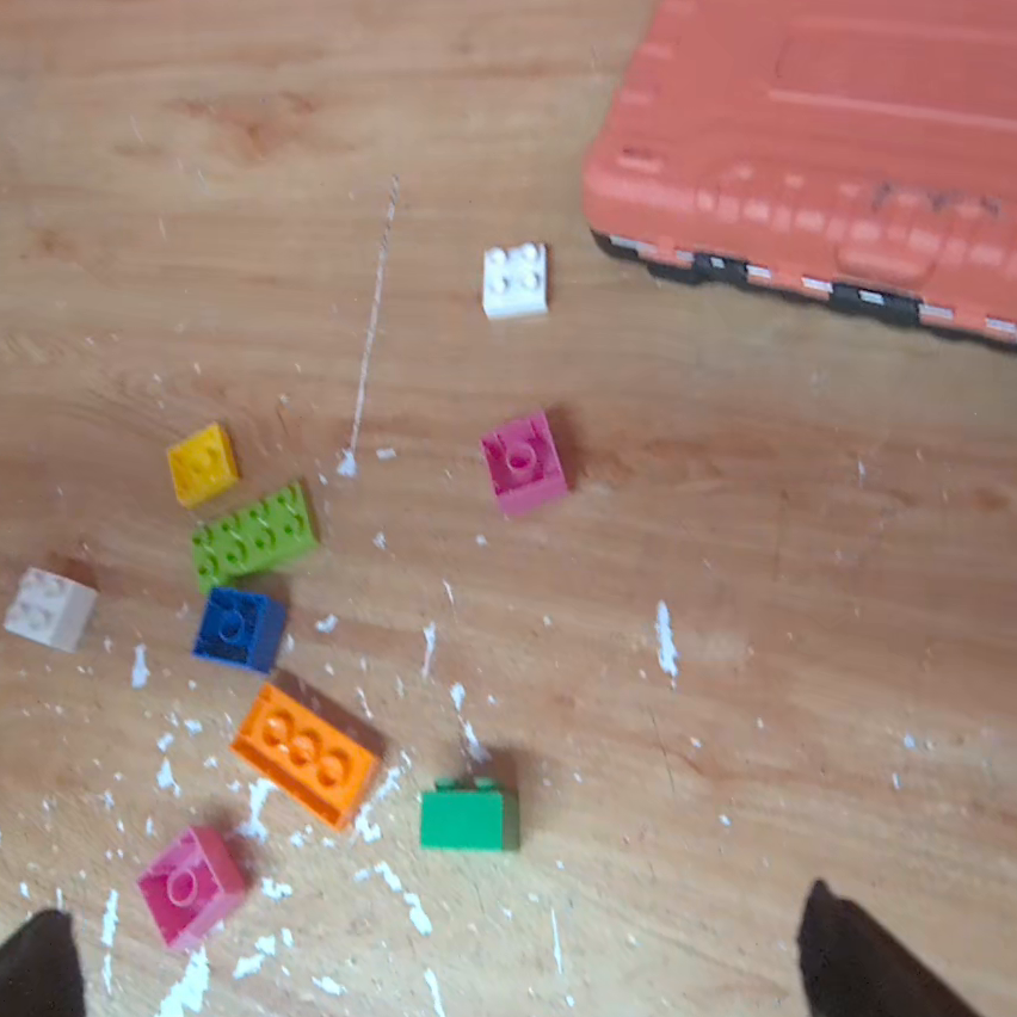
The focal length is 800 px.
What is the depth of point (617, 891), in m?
0.305
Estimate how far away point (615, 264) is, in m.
0.407
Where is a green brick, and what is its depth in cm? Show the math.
Pixel: (264, 535)
Edges: (195, 568), (308, 514)
Span in the image = sqrt((308 - 195)^2 + (568 - 514)^2) = 125 px
True span ≈ 6.3 cm
Distance from the camera = focal length * true span / span in the image = 800 * 6.3 / 125 = 40.3 cm
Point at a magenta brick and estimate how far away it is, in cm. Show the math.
Pixel: (192, 883)
Edges: (155, 923), (227, 852)
Span in the image = sqrt((227 - 155)^2 + (923 - 852)^2) = 101 px
True span ≈ 4.0 cm
Distance from the camera = focal length * true span / span in the image = 800 * 4.0 / 101 = 31.7 cm
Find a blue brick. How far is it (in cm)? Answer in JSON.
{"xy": [240, 635], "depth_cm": 36.8}
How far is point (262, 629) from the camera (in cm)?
36.5
